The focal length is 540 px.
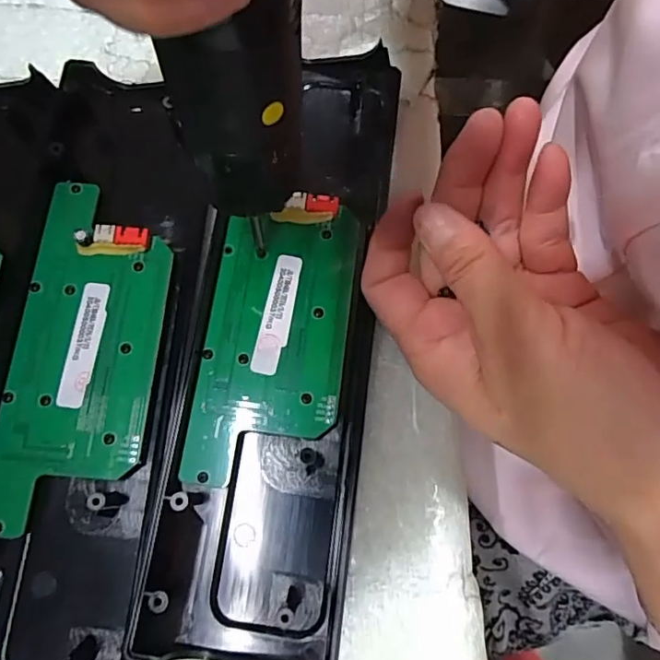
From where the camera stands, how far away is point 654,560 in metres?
0.16

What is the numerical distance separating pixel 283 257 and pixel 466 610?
148mm

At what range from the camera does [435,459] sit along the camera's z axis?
213mm

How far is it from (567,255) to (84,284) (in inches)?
7.13

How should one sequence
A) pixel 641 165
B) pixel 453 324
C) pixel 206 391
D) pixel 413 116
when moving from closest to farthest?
1. pixel 641 165
2. pixel 453 324
3. pixel 206 391
4. pixel 413 116

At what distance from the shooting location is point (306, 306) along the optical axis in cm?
21.5

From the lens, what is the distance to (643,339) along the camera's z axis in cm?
18.2

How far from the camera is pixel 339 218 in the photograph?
0.22 metres

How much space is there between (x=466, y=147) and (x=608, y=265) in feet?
0.26

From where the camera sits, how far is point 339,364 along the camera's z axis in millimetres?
210

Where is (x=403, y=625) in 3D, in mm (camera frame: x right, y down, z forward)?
(26, 104, 196)

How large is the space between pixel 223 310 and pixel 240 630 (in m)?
0.11

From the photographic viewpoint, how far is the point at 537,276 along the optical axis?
0.626ft

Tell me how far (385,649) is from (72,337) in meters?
0.16

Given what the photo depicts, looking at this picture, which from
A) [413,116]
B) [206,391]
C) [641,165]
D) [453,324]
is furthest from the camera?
[413,116]

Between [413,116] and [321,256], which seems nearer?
[321,256]

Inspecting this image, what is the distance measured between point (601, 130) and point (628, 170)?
23mm

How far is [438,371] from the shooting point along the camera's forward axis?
0.18 metres

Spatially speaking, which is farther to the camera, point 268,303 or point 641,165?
point 268,303

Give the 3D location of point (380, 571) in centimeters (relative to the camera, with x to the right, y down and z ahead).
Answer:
(1.8, 8.7, 19.9)

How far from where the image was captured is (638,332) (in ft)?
0.60

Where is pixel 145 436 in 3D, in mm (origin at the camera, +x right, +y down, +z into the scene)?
(-69, 39, 200)

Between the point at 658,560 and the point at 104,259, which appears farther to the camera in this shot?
the point at 104,259
